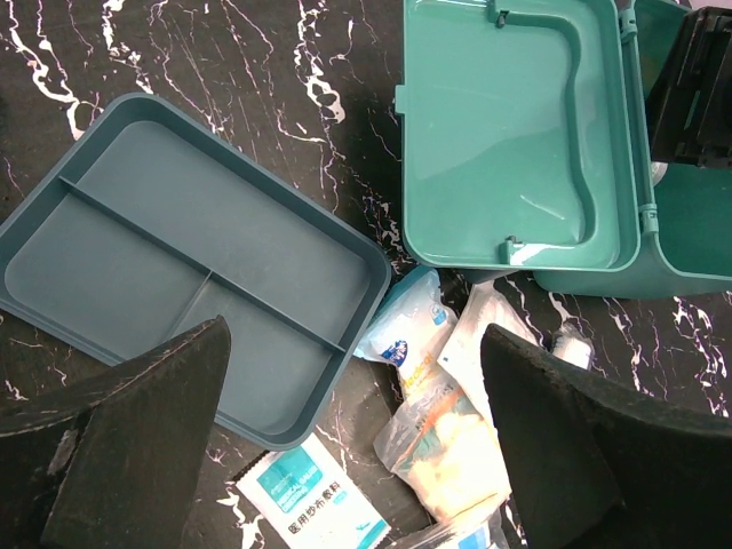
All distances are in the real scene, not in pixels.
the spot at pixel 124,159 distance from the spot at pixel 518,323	32cm.
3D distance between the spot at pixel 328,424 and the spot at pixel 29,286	21cm.
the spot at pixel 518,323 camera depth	37cm.
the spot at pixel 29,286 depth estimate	27cm.
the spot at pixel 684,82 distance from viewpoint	31cm.
